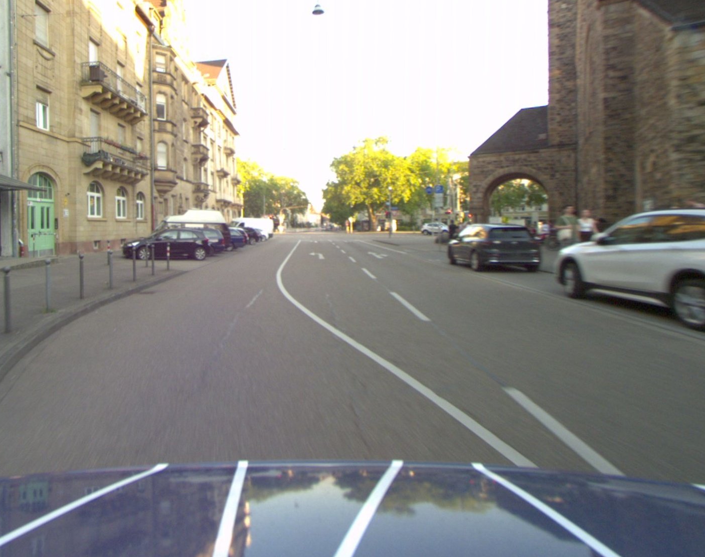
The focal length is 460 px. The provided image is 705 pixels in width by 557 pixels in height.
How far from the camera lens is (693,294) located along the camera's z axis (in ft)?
23.6

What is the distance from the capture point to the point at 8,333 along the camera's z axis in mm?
6030

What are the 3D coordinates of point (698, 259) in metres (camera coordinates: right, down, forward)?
(4.21, -0.31, 7.09)

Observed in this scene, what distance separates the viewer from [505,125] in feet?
131

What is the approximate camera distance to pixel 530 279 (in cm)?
1400

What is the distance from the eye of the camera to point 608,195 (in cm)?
2211

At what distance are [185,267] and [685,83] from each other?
55.0 ft

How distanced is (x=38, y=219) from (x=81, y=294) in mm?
11500

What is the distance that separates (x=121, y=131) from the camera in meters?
23.5

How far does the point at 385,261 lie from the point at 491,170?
2189 cm

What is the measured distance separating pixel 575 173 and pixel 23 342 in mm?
38093

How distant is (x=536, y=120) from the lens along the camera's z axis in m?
39.5

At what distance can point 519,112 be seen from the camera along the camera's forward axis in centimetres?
4048

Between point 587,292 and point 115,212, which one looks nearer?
point 587,292

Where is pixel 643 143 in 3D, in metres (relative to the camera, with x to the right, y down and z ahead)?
(10.64, -5.34, 20.33)

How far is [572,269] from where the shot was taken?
9.97 metres

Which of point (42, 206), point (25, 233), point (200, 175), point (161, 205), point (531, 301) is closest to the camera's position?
point (531, 301)

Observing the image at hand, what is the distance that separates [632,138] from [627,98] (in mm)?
1670

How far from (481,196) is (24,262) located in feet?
110

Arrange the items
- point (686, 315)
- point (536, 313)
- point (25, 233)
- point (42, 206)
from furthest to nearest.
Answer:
point (42, 206)
point (25, 233)
point (536, 313)
point (686, 315)

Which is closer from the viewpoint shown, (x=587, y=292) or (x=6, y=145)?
(x=587, y=292)

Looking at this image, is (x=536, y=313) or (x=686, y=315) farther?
(x=536, y=313)

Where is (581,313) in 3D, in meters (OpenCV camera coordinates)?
(3.67, 0.52, 9.05)
